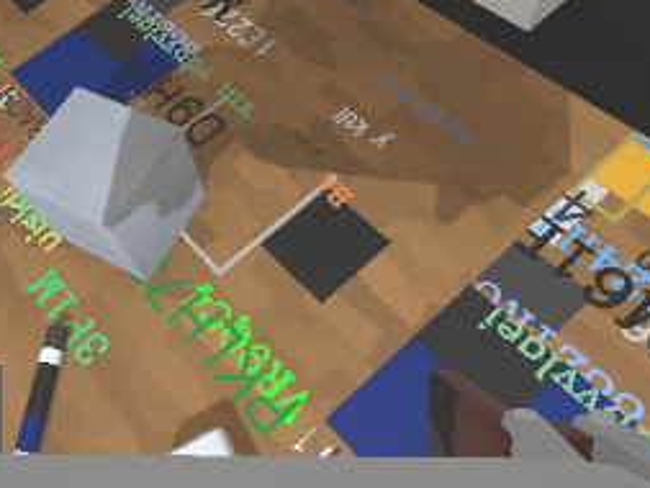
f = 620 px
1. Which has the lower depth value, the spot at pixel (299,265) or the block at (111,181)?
I'd say the block at (111,181).
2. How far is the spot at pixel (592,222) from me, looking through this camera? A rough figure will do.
About 32 cm.
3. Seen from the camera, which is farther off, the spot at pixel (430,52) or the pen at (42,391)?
Farther: the spot at pixel (430,52)
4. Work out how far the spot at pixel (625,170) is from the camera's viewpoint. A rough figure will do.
That's 33 cm.
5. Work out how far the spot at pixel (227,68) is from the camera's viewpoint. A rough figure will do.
37 cm from the camera.
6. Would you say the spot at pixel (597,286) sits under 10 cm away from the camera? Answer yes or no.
no
